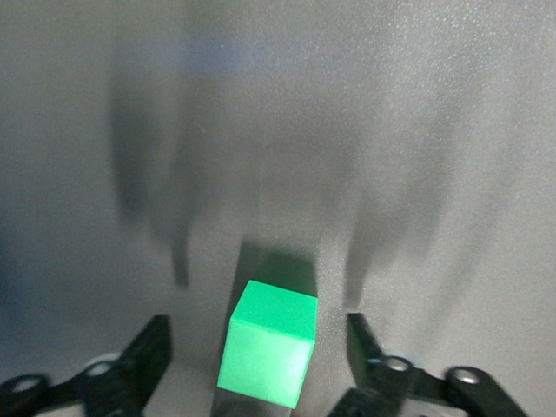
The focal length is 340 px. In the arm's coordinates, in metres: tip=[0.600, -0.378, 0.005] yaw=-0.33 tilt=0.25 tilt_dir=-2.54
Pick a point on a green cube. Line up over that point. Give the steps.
Green cube: at (268, 341)
Where the gripper would land: (259, 339)
Error right in the image: about 0.010 m
Error up in the image: about 0.023 m
Image right, in the arm's axes = (cos(yaw), sin(yaw)) = (cos(-0.33), sin(-0.33)) = (0.946, -0.324)
Image up, in the arm's axes = (-sin(yaw), cos(yaw)) = (0.324, 0.946)
Move = error right * image right + error up * image up = 0.010 * (0.946, -0.324) + 0.023 * (0.324, 0.946) = (0.017, 0.019) m
Goal = tip + move = (0.600, -0.378) + (0.017, 0.019) = (0.617, -0.359) m
Length of the move = sqrt(0.017^2 + 0.019^2) = 0.025 m
Lined up before the move (within 0.02 m)? 0.025 >= 0.02, so no
